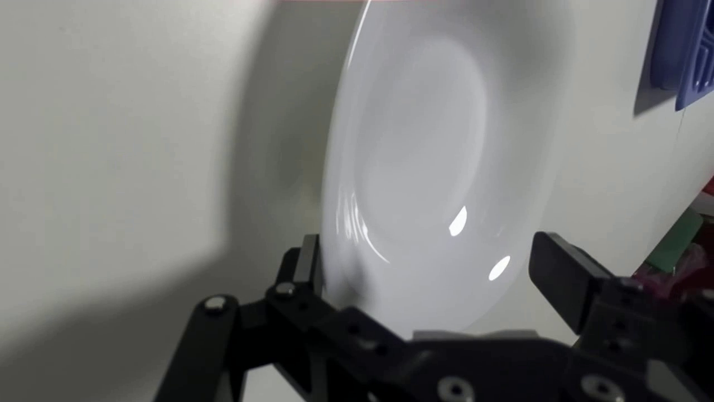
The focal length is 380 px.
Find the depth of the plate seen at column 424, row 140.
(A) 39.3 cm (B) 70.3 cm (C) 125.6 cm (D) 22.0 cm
(D)
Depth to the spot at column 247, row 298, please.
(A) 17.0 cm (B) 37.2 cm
(A)
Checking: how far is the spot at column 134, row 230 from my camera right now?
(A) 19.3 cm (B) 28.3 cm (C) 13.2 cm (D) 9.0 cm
(C)
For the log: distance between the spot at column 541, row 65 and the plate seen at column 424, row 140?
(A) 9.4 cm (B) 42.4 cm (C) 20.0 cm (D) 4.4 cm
(A)
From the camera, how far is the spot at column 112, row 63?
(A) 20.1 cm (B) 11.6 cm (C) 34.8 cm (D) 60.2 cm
(B)
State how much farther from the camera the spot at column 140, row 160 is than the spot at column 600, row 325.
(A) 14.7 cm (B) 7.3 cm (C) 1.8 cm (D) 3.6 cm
(D)
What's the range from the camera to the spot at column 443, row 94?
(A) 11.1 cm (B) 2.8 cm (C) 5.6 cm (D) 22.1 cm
(D)
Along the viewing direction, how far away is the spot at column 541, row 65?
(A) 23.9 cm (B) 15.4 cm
(A)
